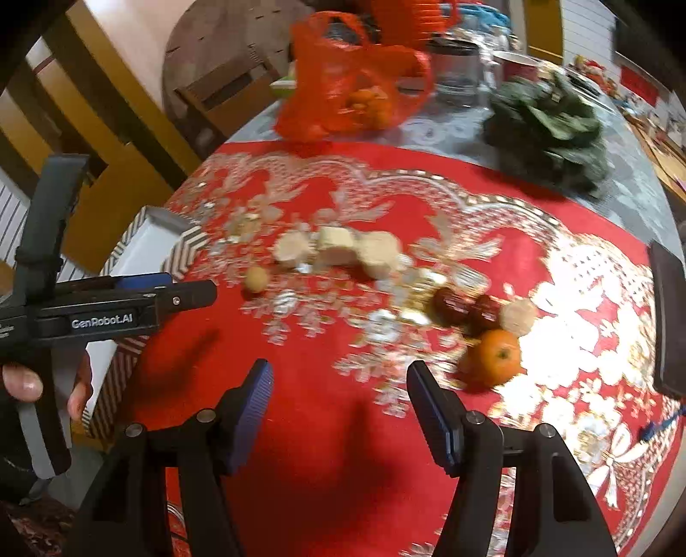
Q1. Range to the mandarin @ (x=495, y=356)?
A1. Around 12.8 centimetres

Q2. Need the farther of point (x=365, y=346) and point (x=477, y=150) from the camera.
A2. Point (x=477, y=150)

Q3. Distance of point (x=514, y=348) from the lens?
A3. Around 12.6 centimetres

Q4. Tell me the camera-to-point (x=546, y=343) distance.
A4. Around 14.1 centimetres

